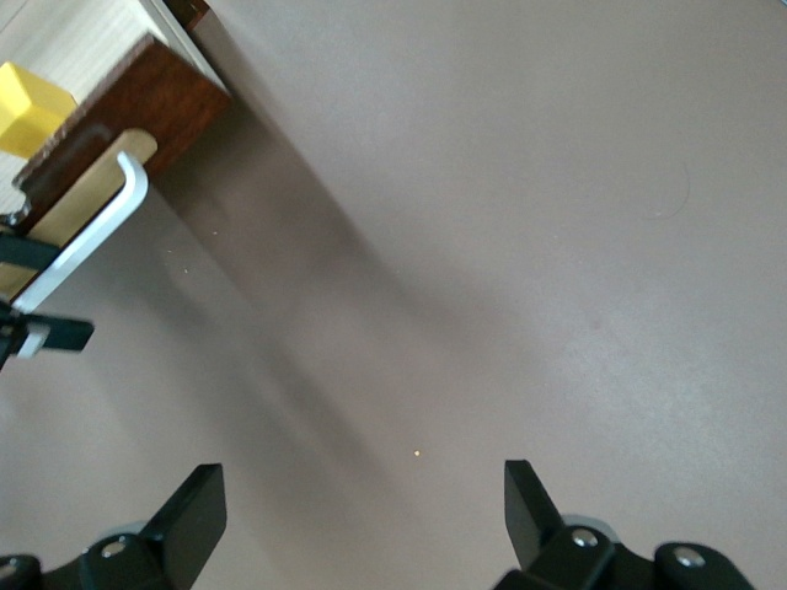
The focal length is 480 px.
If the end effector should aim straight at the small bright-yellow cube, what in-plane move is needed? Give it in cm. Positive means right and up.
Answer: -28.3, 19.0
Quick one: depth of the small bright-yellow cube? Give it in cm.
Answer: 38.6
